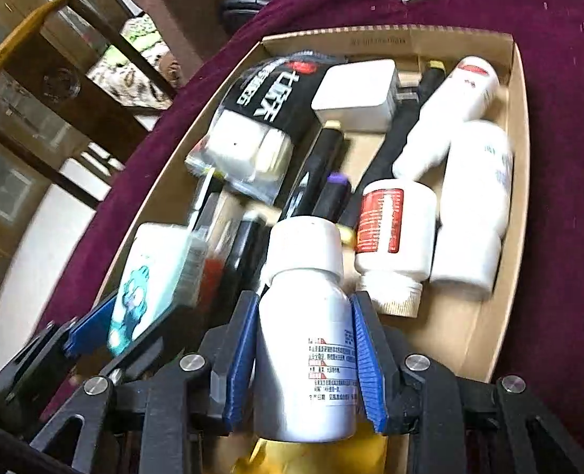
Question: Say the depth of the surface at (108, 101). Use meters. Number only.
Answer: 0.630

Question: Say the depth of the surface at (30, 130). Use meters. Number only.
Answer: 1.954

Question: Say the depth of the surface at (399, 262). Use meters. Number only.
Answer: 0.117

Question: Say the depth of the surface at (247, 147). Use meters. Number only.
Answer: 0.182

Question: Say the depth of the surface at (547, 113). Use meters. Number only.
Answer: 0.146

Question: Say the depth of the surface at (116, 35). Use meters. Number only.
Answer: 0.593

